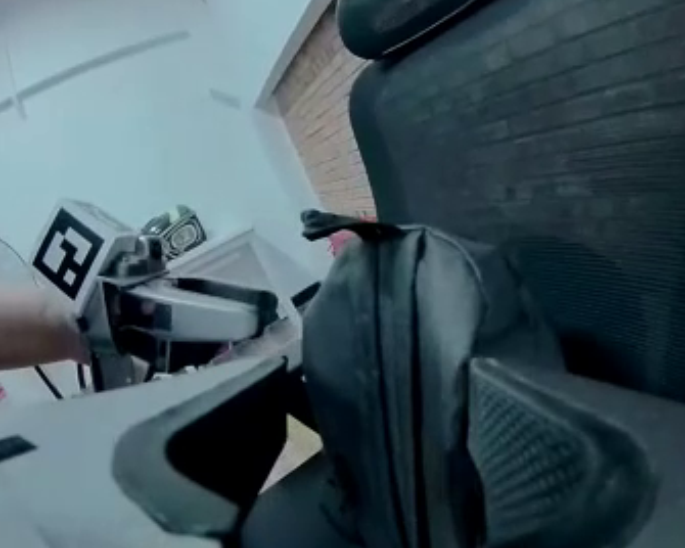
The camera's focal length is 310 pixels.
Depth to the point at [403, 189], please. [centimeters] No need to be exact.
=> Approximately 44 centimeters.
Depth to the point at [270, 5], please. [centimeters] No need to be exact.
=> Approximately 99 centimeters.
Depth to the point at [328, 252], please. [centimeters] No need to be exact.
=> Approximately 220 centimeters.
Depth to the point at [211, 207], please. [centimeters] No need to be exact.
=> Approximately 190 centimeters.
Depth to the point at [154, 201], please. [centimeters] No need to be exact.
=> Approximately 177 centimeters.
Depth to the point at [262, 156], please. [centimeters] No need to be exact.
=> Approximately 193 centimeters.
